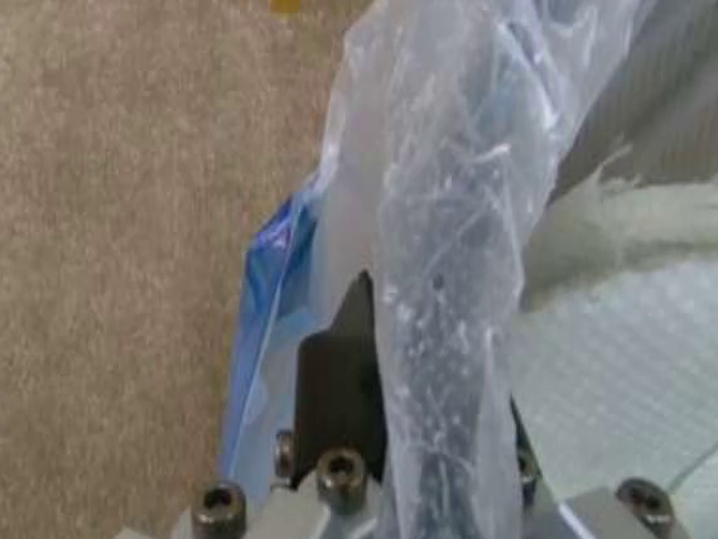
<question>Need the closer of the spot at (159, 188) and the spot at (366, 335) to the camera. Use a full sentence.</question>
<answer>Looking at the spot at (159, 188) and the spot at (366, 335), what sits nearer the lens is the spot at (366, 335).</answer>
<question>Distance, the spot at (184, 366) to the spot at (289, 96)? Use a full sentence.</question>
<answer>Measured point to point, the spot at (184, 366) and the spot at (289, 96) are 196 mm apart.</answer>
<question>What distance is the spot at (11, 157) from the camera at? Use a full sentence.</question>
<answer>Judging by eye, the spot at (11, 157) is 433 mm from the camera.</answer>
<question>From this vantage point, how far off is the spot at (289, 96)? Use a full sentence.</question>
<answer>From the lens, the spot at (289, 96) is about 510 mm away.</answer>
